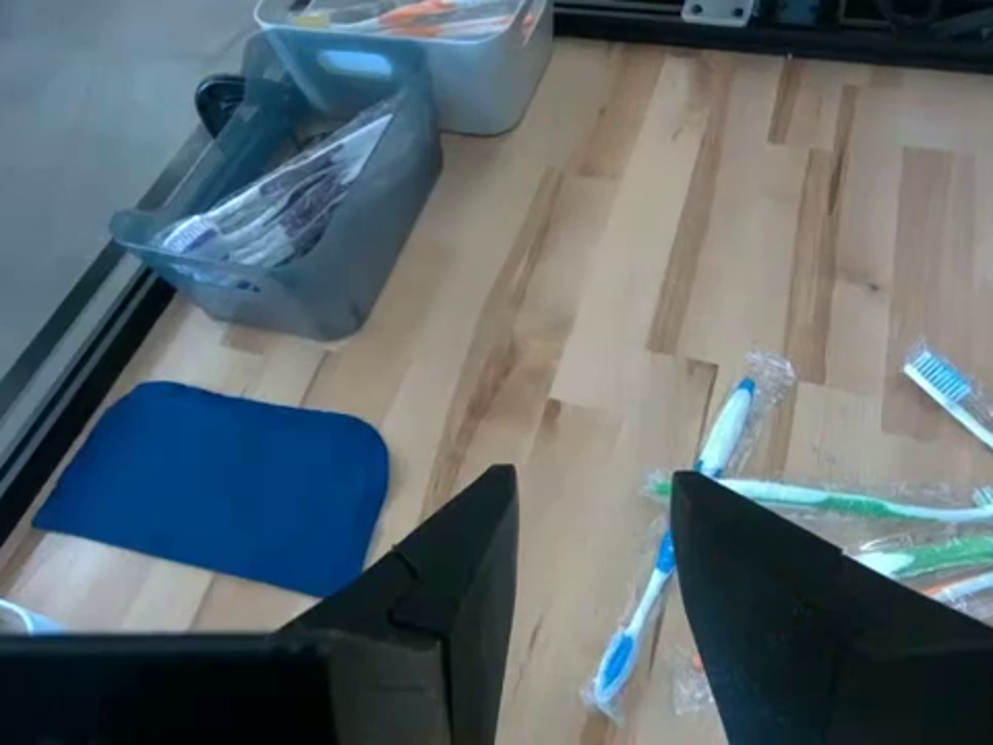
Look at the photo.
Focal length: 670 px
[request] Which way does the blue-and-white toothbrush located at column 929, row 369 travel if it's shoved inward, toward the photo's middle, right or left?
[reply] left
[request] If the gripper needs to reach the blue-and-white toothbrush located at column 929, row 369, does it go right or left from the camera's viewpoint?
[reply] right
